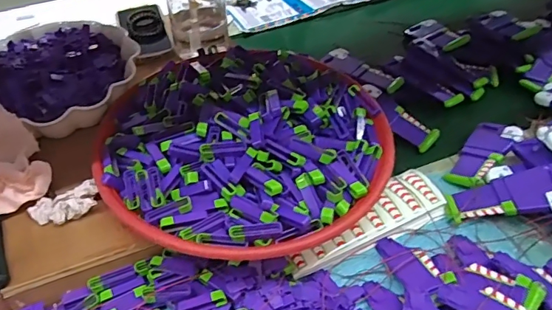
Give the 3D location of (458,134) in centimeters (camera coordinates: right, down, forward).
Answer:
(23.5, -2.7, 63.6)

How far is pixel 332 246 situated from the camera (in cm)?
49.5

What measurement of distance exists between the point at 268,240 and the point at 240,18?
567 millimetres

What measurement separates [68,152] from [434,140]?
1.515 feet

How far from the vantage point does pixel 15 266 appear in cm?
42.7

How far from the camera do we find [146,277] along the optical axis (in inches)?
17.94

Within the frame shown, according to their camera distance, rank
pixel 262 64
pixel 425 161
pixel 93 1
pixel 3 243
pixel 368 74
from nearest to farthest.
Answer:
pixel 3 243 < pixel 262 64 < pixel 425 161 < pixel 368 74 < pixel 93 1

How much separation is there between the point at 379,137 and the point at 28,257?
0.377 meters

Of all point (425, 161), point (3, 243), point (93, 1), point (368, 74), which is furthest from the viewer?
point (93, 1)

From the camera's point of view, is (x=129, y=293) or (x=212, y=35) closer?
(x=129, y=293)

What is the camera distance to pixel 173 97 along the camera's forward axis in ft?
1.752

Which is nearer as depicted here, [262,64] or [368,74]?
[262,64]

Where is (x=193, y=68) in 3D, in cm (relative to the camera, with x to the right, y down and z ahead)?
(-10.2, -10.8, 56.7)

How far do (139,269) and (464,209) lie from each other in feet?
1.167

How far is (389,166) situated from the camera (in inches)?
18.69

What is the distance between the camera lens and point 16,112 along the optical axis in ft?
1.572

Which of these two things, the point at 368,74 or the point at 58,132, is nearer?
the point at 58,132

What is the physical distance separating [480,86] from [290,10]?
368 mm

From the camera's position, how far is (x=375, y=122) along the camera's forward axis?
0.524 m

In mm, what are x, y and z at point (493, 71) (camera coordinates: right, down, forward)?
(322, -125, 733)

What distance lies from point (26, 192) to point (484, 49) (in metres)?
0.670

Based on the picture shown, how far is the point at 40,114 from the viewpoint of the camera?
0.485 m

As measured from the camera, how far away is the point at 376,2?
3.062ft
